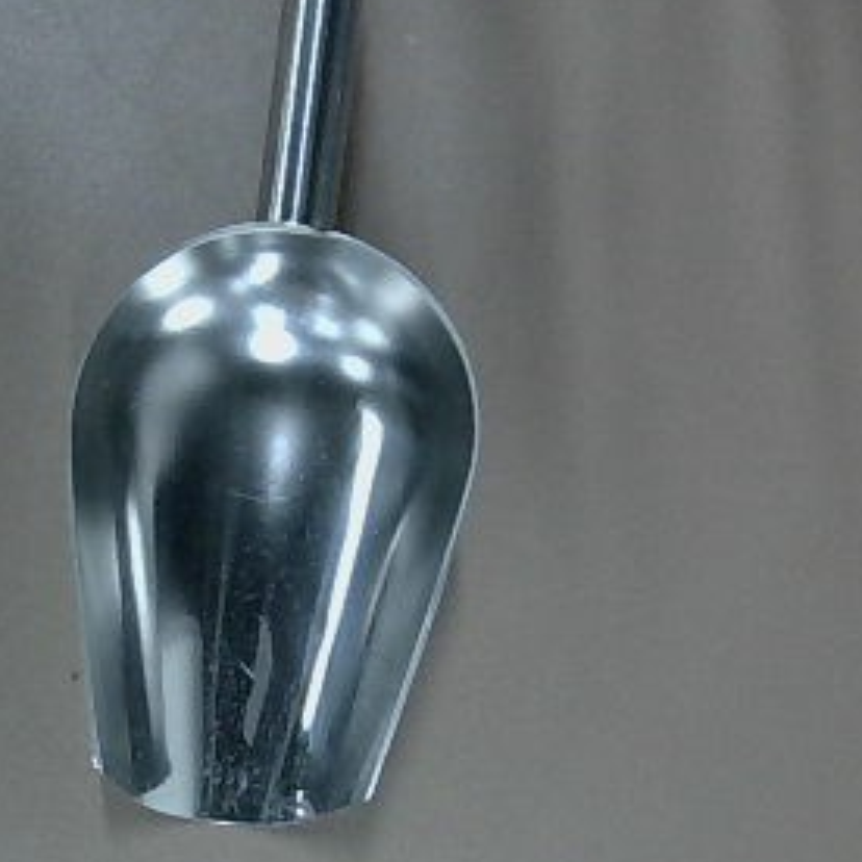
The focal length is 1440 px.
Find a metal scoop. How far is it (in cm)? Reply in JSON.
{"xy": [273, 401], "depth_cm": 33.9}
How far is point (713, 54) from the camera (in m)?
0.389
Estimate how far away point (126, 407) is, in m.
0.338
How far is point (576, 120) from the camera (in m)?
0.386
